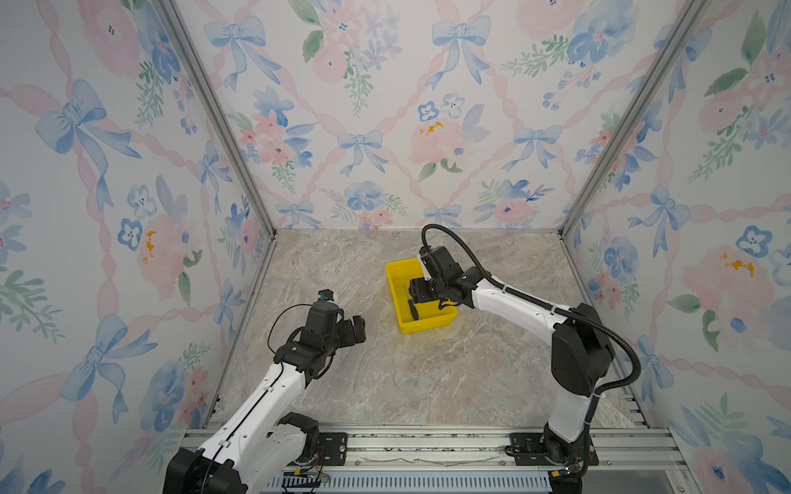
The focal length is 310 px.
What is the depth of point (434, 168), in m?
1.054
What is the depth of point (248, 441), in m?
0.442
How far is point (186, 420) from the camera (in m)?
0.779
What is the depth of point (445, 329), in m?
0.962
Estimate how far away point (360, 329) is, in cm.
76.4
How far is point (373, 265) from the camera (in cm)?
112.4
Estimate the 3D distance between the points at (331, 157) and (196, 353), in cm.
69.6
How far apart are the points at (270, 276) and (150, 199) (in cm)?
48.3
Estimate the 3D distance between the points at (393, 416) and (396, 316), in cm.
26.5
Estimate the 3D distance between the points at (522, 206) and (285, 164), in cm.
87.0
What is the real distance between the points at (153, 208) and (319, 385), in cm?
58.4
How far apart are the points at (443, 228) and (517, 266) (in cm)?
56.4
